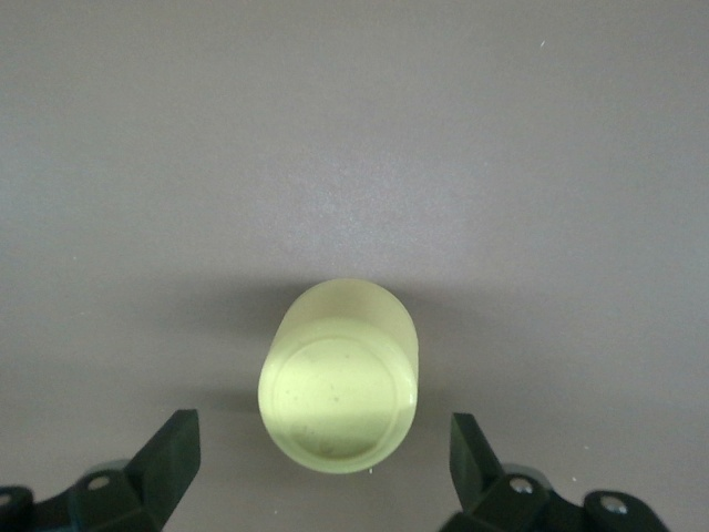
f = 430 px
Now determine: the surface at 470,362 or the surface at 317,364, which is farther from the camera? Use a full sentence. When the surface at 470,362 and the surface at 317,364 are compared by camera distance, the farther is the surface at 470,362.
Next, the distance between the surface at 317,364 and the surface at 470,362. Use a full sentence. A string stretched from the surface at 317,364 to the surface at 470,362 would measure 0.113 metres.
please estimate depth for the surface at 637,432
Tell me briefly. The scene depth at the surface at 637,432 is 0.228 metres.
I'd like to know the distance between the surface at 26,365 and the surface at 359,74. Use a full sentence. Measured in 3D, the distance from the surface at 26,365 to the surface at 359,74 is 0.241 metres.
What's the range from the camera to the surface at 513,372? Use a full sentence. The camera is separated from the surface at 513,372 by 0.229 metres.
